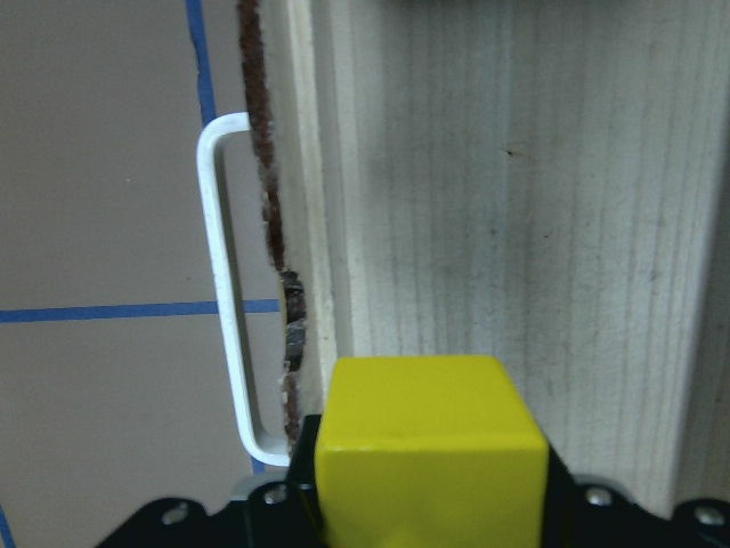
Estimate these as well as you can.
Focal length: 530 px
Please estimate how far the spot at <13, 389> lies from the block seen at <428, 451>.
Roughly 17.0 inches.
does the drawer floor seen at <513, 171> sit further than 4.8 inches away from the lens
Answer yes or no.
yes
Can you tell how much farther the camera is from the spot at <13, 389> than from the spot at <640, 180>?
Close to 7.3 inches.
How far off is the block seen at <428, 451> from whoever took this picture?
Depth: 4.5 inches.
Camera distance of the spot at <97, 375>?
16.5 inches, roughly.
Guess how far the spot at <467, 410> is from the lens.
Somewhere near 5.0 inches.
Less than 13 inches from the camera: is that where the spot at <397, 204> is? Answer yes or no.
yes
